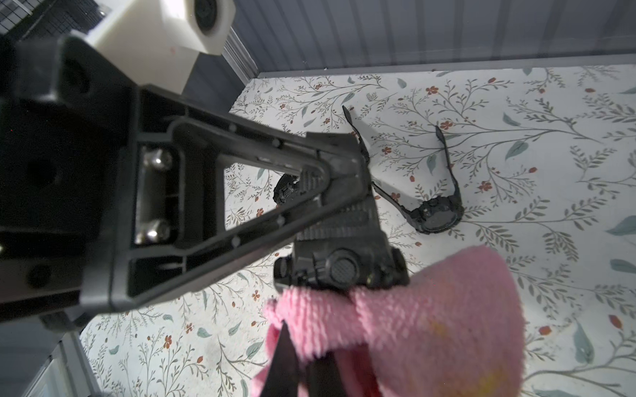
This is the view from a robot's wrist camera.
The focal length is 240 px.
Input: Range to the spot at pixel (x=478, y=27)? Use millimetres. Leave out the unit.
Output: 390
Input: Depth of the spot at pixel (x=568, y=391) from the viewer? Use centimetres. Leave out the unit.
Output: 22.1
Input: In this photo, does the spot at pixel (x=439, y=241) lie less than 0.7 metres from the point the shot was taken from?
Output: Yes.
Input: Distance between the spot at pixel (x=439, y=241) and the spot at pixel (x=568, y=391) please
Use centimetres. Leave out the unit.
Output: 14.8
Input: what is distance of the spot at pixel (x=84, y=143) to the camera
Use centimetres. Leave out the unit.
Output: 6.8
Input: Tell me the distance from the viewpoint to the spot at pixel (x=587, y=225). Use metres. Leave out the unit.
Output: 0.263
